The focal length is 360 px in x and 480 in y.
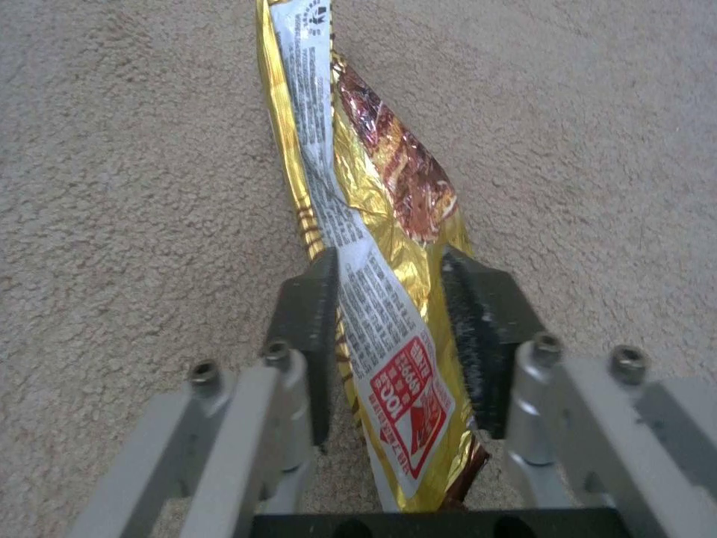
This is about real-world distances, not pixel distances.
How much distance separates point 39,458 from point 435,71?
0.237 m

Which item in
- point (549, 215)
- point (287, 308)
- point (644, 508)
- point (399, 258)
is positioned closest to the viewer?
point (644, 508)

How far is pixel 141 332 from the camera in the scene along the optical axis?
0.492 ft

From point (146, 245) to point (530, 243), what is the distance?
188mm

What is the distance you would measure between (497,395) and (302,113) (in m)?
0.110

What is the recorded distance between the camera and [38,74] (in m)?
0.189

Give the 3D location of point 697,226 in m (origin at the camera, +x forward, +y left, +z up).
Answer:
(0.206, -0.193, 0.019)

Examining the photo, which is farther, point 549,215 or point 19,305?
point 549,215

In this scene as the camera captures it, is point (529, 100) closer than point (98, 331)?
No

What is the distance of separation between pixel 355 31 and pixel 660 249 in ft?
0.660

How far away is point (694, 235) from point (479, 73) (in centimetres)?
14.0

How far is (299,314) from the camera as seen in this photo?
0.321ft

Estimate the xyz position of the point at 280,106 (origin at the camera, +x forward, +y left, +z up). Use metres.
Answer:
(0.151, 0.033, 0.051)

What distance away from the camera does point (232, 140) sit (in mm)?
192

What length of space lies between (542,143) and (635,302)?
0.082 metres

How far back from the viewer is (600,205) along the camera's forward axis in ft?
0.668

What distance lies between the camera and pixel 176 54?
0.207m

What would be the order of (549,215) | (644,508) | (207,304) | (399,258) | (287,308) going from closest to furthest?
(644,508)
(287,308)
(399,258)
(207,304)
(549,215)

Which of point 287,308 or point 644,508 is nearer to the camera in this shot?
point 644,508

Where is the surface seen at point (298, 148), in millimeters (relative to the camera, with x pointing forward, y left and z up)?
(148, 25, 37)

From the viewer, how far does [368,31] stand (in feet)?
0.762

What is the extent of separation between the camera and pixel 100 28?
0.207m

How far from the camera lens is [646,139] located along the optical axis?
225 millimetres
